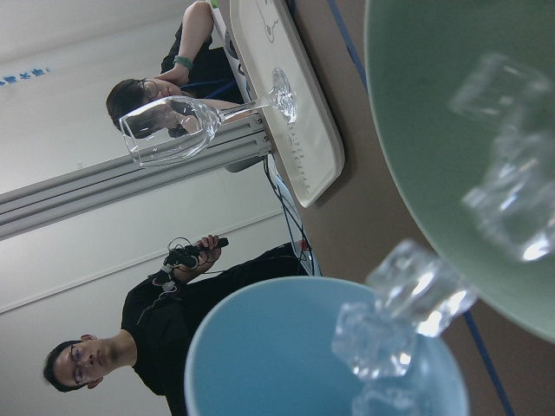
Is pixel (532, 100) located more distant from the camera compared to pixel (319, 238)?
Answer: no
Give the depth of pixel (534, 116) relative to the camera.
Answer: 155 millimetres
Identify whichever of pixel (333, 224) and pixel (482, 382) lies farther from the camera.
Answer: pixel (333, 224)
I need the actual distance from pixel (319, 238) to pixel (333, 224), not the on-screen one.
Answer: 103 millimetres
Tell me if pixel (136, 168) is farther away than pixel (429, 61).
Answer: yes
